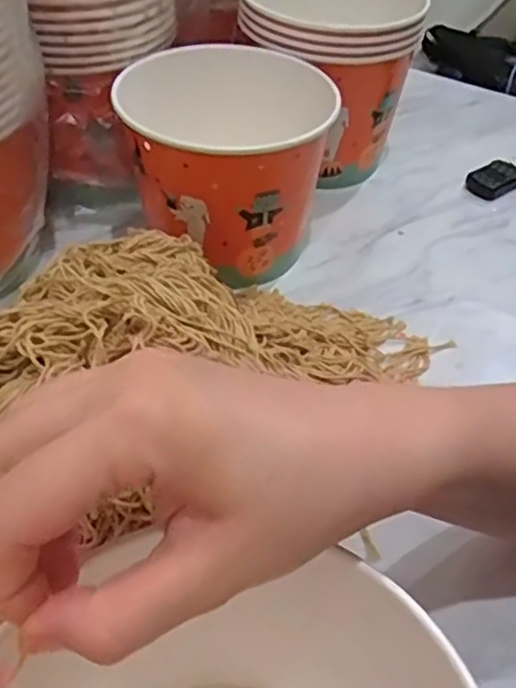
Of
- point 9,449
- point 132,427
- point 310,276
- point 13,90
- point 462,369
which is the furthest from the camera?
point 310,276

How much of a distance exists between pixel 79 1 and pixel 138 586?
1.366 feet

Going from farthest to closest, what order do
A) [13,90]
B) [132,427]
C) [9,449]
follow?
[13,90] → [9,449] → [132,427]

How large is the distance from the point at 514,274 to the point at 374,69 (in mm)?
207

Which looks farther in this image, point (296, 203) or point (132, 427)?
point (296, 203)

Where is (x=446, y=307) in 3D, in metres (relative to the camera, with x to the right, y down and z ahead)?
(0.150, -0.029, 0.528)

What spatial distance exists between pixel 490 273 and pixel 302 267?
6.23 inches

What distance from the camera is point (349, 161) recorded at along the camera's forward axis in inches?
24.34

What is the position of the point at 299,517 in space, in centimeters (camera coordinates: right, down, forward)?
(1.2, 5.1, 19.7)

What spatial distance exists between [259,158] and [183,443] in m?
0.295

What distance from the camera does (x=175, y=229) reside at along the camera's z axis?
0.491m

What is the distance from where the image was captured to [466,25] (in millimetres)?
1947

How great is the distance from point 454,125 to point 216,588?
0.663m

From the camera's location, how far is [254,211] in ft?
1.546

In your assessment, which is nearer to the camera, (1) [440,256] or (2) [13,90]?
(2) [13,90]

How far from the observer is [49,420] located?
0.651 ft

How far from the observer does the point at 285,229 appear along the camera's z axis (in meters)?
0.502

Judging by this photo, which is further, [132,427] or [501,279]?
[501,279]

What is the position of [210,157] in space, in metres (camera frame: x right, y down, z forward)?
(-0.031, -0.122, 0.433)

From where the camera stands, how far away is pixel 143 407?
0.180m

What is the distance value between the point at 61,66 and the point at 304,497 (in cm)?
41.3

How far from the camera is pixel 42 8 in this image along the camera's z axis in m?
0.459

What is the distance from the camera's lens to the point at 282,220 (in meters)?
0.492
